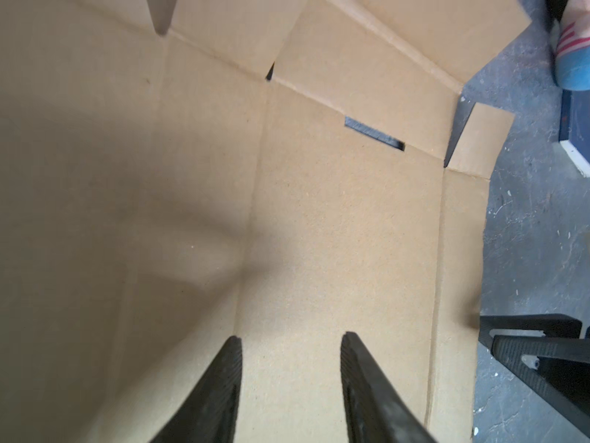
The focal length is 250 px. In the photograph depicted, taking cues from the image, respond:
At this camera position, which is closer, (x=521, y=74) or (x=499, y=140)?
(x=499, y=140)

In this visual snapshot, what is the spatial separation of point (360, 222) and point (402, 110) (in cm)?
8.5

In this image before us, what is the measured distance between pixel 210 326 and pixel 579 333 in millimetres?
286

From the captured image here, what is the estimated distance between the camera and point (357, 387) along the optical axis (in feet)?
0.234

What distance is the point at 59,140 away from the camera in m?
0.087

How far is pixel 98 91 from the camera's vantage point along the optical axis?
92 mm

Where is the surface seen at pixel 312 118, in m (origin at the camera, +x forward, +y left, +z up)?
(0.139, -0.010, 0.055)

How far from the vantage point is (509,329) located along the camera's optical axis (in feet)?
0.716

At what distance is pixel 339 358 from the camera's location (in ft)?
0.495

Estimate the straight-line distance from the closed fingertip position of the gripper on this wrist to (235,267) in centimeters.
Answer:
4.4

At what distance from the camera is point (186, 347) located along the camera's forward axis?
109 millimetres

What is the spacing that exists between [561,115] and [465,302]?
13.99 inches

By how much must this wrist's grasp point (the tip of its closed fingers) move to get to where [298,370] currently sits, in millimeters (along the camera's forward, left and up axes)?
(40, -4, -28)

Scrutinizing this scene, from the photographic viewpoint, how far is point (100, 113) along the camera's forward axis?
92 mm

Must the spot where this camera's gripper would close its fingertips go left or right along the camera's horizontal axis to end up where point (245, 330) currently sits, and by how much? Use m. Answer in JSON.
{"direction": "left", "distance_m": 0.022}

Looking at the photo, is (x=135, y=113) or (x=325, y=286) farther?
(x=325, y=286)

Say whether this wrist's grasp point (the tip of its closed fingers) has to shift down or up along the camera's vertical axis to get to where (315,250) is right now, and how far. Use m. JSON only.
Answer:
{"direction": "up", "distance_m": 0.032}

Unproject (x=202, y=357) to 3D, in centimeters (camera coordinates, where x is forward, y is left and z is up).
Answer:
(11.3, 4.1, -5.7)

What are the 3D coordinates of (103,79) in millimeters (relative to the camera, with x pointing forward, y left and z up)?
(93, 74, 51)

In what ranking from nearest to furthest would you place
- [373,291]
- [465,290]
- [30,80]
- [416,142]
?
[30,80] → [373,291] → [416,142] → [465,290]

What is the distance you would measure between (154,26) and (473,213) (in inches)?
10.39

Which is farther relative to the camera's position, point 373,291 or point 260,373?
point 373,291

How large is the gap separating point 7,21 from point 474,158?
0.282 m

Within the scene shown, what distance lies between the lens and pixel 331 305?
147mm

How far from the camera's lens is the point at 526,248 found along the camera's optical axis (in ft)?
0.981

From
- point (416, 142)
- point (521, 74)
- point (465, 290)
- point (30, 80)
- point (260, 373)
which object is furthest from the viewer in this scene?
point (521, 74)

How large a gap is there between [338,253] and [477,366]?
204 millimetres
